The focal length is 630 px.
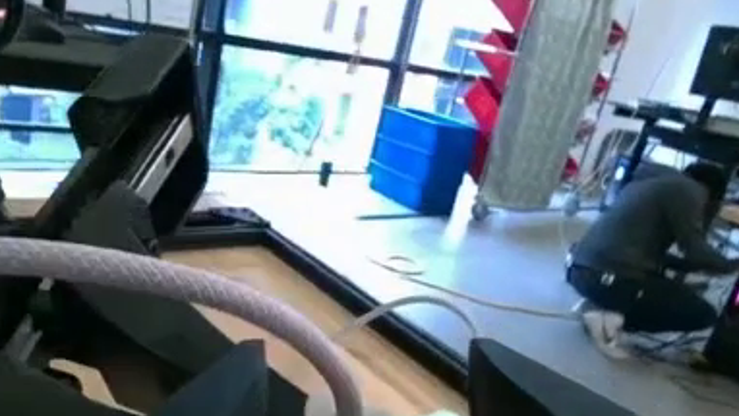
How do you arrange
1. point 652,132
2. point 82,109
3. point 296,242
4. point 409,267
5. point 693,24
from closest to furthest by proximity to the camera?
point 82,109
point 296,242
point 409,267
point 652,132
point 693,24

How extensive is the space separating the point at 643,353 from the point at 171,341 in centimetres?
319.2

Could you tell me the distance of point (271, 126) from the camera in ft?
12.59

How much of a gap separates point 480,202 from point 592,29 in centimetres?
132.6

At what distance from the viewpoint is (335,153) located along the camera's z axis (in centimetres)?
419.7

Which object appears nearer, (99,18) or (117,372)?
(117,372)

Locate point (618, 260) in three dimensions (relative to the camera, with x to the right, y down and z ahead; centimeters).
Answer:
(114.2, 24.8, 300.7)

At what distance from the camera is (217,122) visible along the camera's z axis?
3.60 metres

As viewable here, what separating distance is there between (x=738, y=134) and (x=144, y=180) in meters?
3.56

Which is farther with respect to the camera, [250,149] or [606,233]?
[250,149]

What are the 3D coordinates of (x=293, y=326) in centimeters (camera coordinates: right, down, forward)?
(-1.1, 1.7, 8.9)

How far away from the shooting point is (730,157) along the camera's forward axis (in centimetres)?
322.3

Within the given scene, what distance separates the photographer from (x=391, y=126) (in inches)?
166.87

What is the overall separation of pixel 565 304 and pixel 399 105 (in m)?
1.78

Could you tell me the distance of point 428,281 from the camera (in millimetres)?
3132

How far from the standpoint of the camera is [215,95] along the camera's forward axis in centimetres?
352.8

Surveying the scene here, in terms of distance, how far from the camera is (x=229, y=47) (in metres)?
3.46
